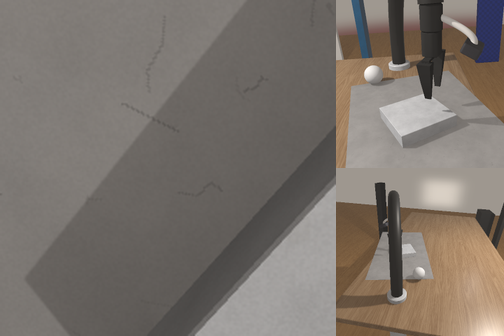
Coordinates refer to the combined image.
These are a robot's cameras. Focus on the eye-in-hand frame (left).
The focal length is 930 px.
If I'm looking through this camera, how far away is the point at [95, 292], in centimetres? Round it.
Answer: Roughly 21 centimetres.
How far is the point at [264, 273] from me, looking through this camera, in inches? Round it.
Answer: It's about 7 inches away.
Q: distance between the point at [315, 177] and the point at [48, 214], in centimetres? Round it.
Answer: Estimated: 6 centimetres.
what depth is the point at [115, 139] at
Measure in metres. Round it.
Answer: It's about 0.20 metres away.
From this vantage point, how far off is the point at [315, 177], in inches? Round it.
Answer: Looks like 7 inches.
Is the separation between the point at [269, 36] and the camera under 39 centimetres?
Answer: Yes.
